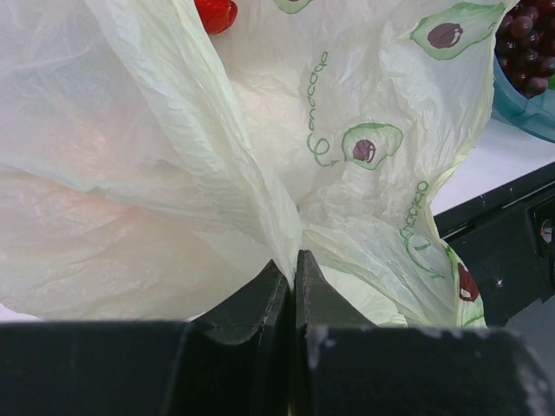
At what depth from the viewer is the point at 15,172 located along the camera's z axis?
0.828ft

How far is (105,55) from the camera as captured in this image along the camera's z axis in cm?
25.0

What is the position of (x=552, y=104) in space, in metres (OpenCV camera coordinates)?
(0.344, -0.130, 0.438)

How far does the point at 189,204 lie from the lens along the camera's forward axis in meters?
0.26

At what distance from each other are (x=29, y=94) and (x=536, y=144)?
54.1 cm

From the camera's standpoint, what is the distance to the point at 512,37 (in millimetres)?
379

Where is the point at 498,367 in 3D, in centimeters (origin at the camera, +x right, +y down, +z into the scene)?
(1.8, 1.3, 2.9)

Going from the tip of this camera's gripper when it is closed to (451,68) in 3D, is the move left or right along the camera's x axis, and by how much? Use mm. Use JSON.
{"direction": "right", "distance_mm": 105}

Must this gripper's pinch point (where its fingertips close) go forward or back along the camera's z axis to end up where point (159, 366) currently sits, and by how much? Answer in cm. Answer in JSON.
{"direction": "back", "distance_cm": 11.8}

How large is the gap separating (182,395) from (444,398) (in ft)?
0.07

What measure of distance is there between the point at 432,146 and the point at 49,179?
0.835ft

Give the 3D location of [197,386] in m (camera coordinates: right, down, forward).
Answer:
(-0.008, 0.018, 0.037)

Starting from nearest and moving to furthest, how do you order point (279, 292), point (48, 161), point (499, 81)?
1. point (279, 292)
2. point (48, 161)
3. point (499, 81)

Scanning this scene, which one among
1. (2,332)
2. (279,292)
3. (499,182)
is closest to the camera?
(2,332)

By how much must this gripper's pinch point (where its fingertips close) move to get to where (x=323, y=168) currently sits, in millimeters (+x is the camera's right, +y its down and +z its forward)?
(32, -53, 173)

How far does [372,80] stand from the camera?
0.27 metres

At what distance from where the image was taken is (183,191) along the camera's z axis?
0.26 m

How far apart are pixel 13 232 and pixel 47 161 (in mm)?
51

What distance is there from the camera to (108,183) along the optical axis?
0.847ft

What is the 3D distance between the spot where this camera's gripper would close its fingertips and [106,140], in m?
0.18

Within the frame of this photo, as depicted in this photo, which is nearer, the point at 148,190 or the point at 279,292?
the point at 279,292

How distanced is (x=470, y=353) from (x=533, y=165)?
0.54m

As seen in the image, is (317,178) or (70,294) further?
(317,178)

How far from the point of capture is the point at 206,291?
28.9 centimetres

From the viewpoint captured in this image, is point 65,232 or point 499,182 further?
point 499,182

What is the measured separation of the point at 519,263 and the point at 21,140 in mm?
525

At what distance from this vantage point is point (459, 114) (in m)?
0.24
